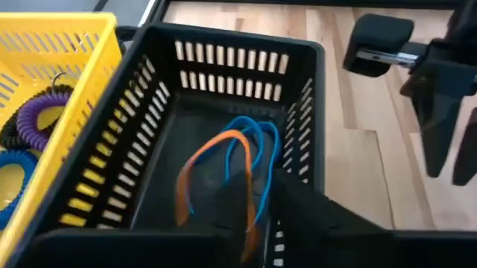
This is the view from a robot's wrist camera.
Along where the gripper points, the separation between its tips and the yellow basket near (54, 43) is 9 centimeters.
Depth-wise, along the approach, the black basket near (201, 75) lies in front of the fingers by 9 centimeters.
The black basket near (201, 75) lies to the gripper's left.
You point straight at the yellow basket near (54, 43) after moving 15 centimeters to the left and 6 centimeters up.
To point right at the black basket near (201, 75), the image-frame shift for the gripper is up.
